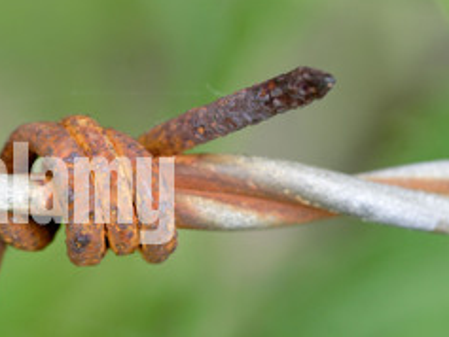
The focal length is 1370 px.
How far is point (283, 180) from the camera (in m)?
0.103
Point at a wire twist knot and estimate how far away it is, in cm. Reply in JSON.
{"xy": [101, 192], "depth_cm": 9.5}
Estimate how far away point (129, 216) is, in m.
0.096
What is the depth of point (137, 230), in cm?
9.7
